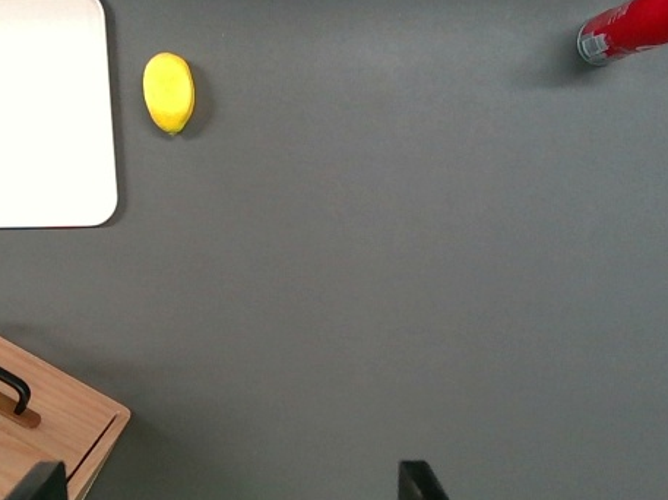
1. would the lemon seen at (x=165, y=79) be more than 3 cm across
yes
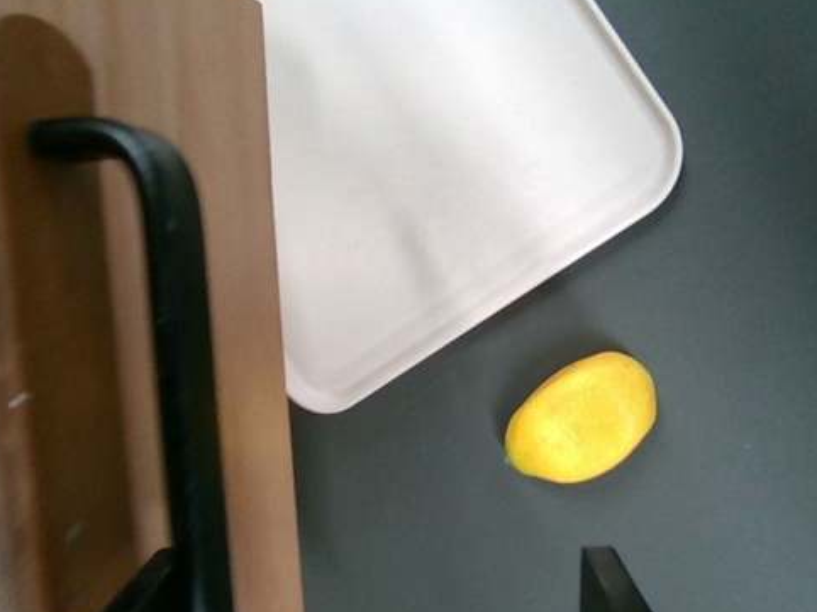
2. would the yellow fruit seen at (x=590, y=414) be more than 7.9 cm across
no
